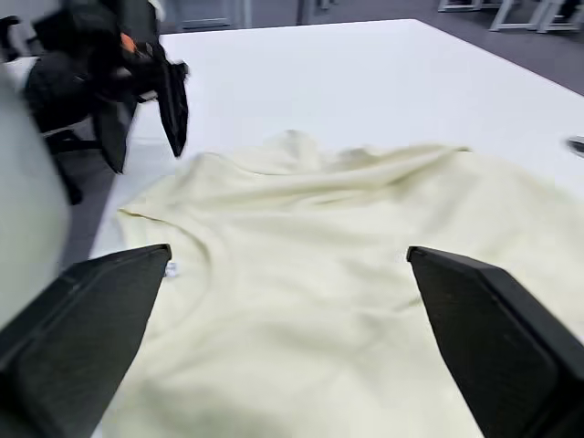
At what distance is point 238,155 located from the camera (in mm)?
337

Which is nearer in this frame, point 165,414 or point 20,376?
point 20,376

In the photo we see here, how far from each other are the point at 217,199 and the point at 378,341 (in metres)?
0.19

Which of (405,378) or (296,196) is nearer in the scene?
(405,378)

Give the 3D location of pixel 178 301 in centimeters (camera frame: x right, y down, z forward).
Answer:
(-8.1, 4.8, 20.0)

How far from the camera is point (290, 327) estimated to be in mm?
190

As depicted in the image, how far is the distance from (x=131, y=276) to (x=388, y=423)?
0.502 ft

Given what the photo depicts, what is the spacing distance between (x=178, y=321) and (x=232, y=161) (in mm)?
199

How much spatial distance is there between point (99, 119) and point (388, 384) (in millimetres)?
311

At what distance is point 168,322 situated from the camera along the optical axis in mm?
189

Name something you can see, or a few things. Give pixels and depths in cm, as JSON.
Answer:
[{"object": "shirt", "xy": [318, 291], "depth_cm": 21.1}]

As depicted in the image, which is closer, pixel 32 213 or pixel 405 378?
pixel 405 378

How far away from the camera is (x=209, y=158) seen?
1.079 ft

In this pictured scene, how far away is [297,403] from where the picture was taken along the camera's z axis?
15.8 centimetres

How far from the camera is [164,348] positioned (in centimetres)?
17.8

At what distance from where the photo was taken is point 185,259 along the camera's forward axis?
22.5 cm

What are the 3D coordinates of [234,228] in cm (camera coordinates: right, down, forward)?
(-5.1, -0.6, 25.0)

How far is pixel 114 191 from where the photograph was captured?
288 mm
